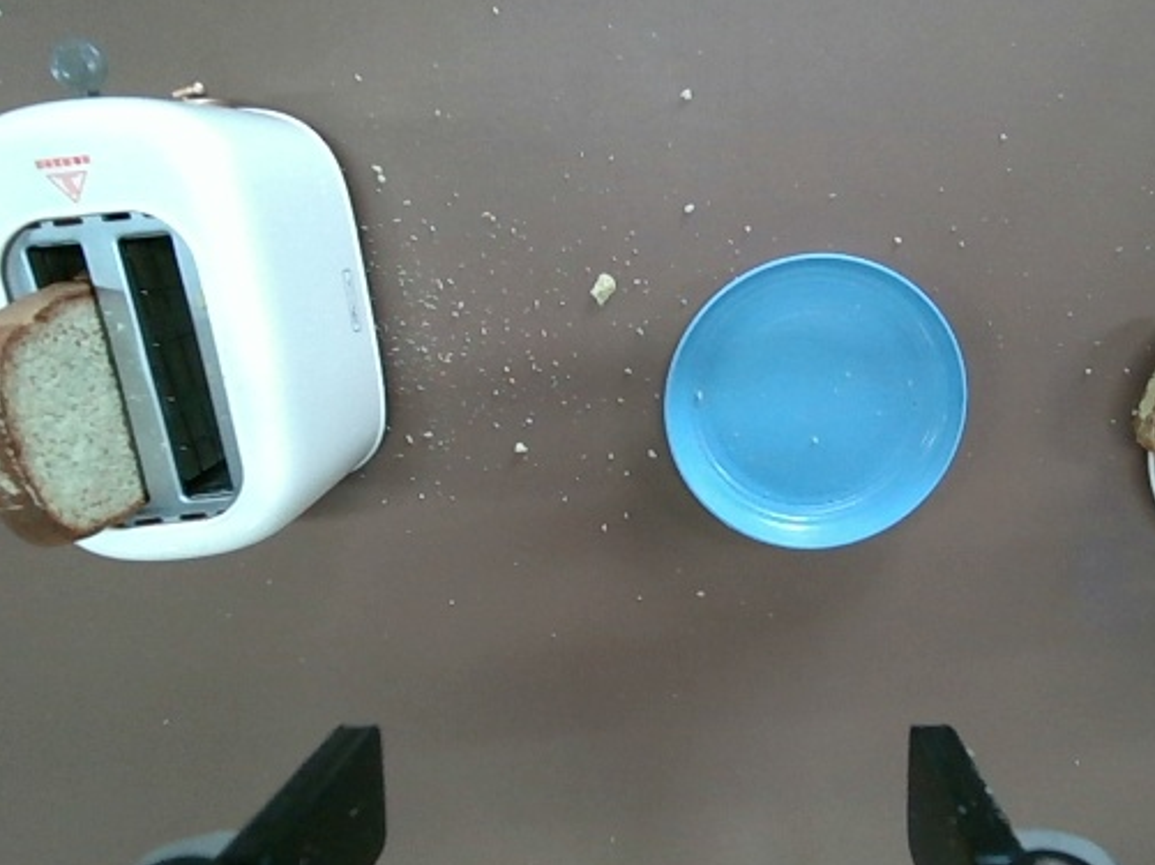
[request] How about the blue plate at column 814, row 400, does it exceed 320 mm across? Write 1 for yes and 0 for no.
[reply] 0
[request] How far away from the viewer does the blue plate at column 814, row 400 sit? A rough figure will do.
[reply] Approx. 60 cm.
